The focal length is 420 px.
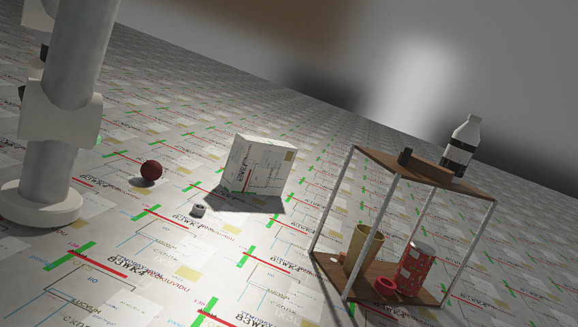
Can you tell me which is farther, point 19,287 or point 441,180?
point 441,180

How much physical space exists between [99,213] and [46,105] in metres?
0.27

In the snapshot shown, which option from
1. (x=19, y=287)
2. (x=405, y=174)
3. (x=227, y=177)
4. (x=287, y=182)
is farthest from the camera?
(x=287, y=182)

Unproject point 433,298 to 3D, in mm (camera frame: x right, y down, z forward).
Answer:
(355, 332, 1040)

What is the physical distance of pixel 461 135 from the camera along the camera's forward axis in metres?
0.94

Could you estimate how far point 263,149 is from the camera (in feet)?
4.13

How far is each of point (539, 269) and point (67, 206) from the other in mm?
1658

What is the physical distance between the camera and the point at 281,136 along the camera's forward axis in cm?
232.7

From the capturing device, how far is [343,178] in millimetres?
1912

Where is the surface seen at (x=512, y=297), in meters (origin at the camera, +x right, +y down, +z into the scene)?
(0.662, 0.397, 1.257)

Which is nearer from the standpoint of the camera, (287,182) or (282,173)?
(282,173)

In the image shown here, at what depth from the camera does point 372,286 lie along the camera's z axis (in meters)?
0.98

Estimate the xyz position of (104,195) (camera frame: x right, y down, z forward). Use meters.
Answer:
(-0.416, 0.073, 0.958)

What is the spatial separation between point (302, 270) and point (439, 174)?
0.37 metres

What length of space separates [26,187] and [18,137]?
0.312 ft

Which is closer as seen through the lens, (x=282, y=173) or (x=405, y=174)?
(x=405, y=174)

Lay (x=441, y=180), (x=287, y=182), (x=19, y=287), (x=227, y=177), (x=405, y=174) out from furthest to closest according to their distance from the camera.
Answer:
(x=287, y=182) > (x=227, y=177) > (x=441, y=180) > (x=405, y=174) > (x=19, y=287)

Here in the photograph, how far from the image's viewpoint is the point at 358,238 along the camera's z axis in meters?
0.97

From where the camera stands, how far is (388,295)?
0.97m

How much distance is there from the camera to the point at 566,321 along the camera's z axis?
122.4 cm

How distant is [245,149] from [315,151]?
3.529 ft

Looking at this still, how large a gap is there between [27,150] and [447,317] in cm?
94.6

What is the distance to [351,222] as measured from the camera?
1.38 meters
